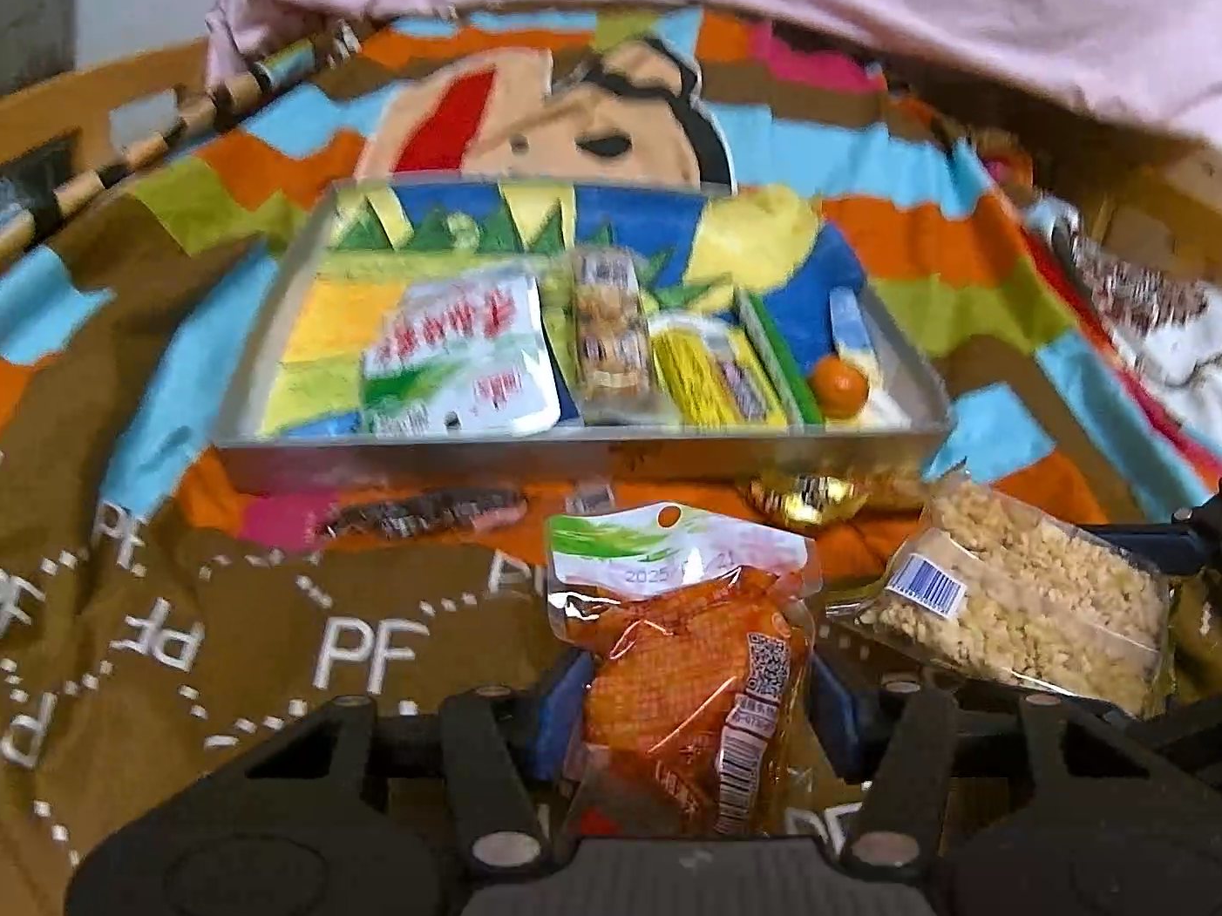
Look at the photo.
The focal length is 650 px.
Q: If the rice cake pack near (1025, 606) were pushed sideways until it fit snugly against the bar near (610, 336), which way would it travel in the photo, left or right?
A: left
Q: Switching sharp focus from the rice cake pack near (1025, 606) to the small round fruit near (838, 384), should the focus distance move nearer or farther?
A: farther
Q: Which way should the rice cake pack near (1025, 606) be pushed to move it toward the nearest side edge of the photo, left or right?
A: right
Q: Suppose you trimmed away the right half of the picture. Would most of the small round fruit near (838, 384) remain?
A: no
